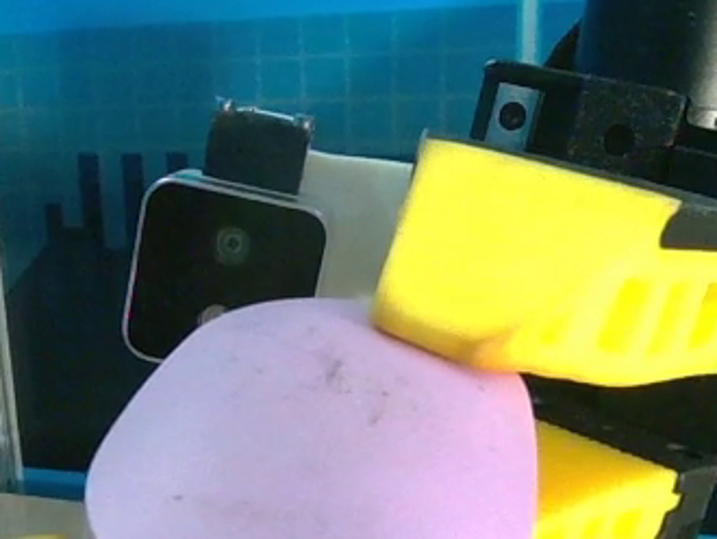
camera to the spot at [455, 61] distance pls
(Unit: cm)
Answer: Around 65.5 cm.
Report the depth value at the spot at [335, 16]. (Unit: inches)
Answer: Around 26.3 in.
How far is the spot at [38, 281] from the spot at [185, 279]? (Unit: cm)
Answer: Around 64.3 cm.
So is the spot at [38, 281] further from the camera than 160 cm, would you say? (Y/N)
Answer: N.
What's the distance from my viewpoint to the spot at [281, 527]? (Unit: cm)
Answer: Around 6.5 cm.
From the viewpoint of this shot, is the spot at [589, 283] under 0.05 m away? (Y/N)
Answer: N.
